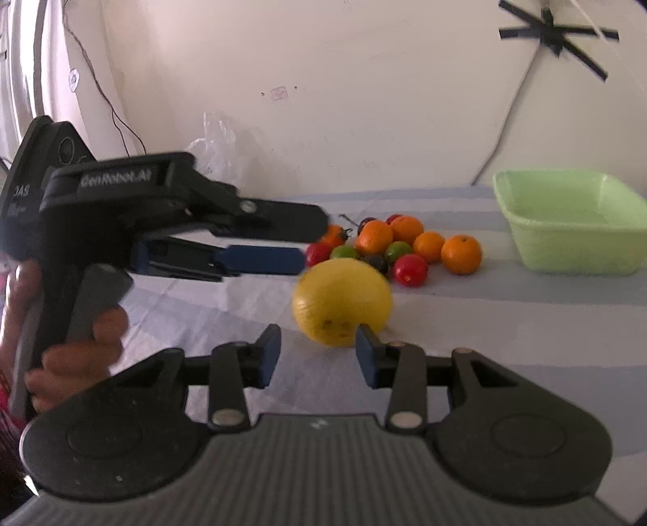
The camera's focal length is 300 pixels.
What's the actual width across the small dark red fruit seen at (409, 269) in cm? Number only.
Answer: 3.1
